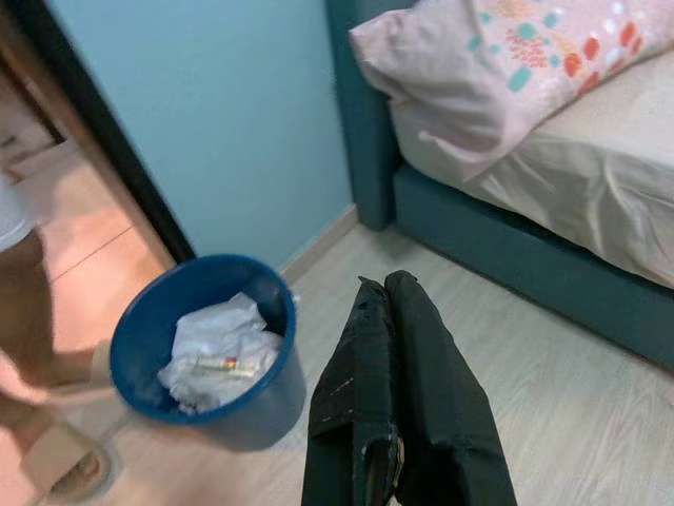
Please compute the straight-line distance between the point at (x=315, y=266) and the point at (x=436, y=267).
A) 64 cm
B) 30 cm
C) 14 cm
B) 30 cm
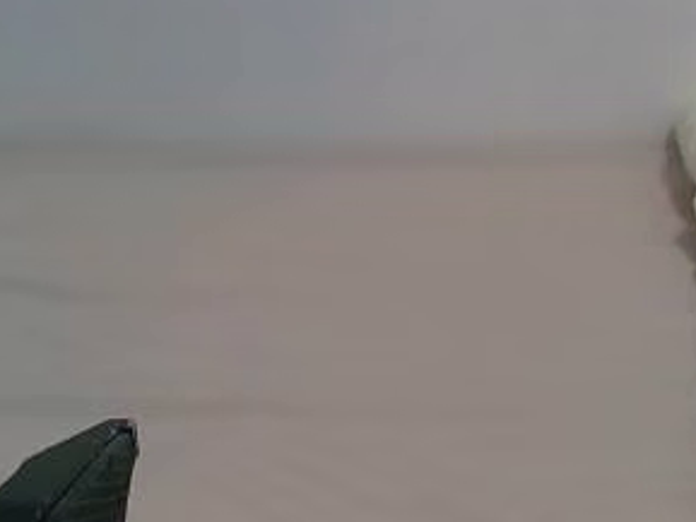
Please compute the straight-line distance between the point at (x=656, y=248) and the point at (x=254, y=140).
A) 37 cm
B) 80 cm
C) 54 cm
A) 37 cm
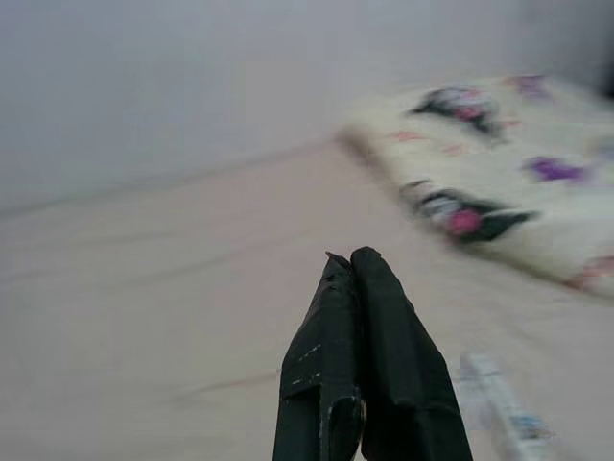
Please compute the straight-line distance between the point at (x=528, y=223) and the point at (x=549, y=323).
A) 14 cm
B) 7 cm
A) 14 cm
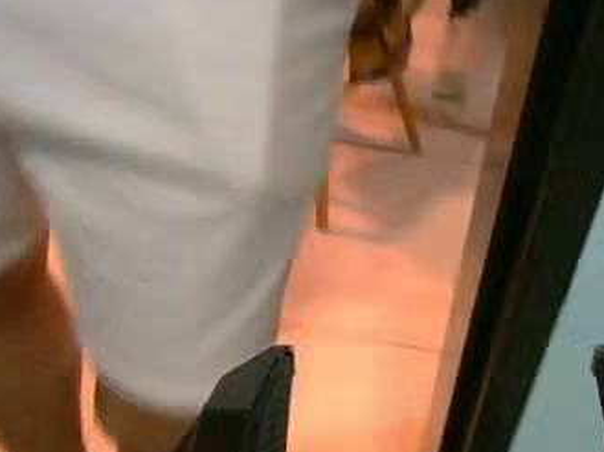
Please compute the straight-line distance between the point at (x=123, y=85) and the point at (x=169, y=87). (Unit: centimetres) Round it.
2 cm
